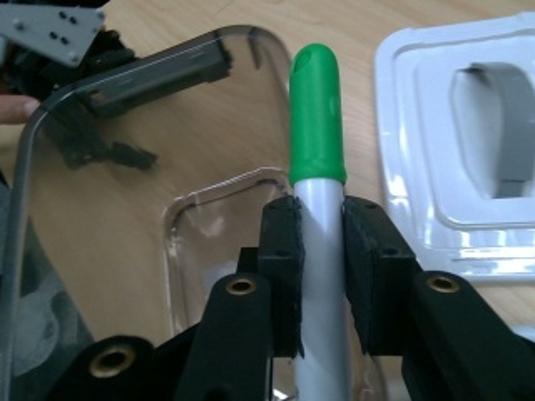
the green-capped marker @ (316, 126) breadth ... 1.7 cm
